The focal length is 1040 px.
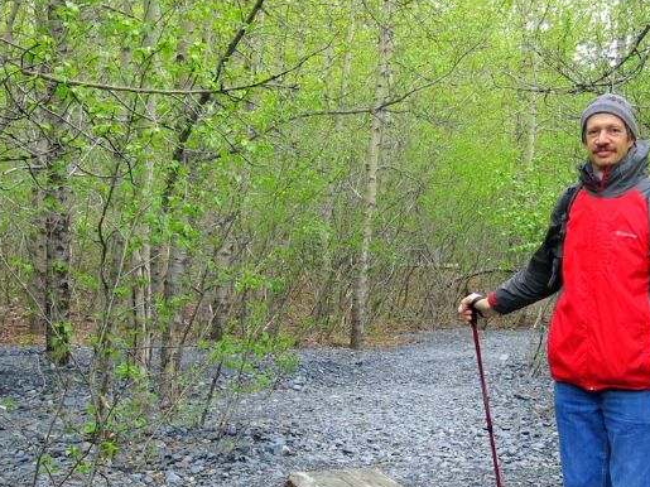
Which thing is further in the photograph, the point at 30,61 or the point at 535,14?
the point at 535,14

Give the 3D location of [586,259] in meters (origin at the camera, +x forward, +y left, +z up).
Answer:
(4.25, -1.07, -0.07)

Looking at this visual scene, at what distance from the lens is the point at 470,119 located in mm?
22974

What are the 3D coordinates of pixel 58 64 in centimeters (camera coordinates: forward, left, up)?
(485, 121, 81)

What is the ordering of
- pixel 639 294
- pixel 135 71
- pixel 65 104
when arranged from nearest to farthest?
1. pixel 639 294
2. pixel 65 104
3. pixel 135 71

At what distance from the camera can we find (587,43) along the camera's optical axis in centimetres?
1817

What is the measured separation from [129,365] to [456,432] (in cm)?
594

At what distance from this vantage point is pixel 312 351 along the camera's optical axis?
60.5 ft

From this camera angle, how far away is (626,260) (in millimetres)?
4120

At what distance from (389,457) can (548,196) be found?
248 inches

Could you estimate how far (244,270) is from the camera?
29.1ft

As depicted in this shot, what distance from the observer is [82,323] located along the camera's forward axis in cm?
1141

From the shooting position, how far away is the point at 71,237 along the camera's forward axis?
10.8 m

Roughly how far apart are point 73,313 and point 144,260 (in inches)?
126

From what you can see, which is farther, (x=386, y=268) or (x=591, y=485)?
(x=386, y=268)

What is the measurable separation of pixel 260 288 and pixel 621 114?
6112 millimetres

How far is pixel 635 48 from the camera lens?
5.98m

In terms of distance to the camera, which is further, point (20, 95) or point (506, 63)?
point (506, 63)

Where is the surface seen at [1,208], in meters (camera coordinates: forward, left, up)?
(9.04, 2.76, 0.29)

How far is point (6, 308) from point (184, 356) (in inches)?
164

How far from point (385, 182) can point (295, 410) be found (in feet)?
32.3

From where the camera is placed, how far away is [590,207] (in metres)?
4.30

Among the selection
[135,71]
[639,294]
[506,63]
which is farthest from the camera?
[506,63]
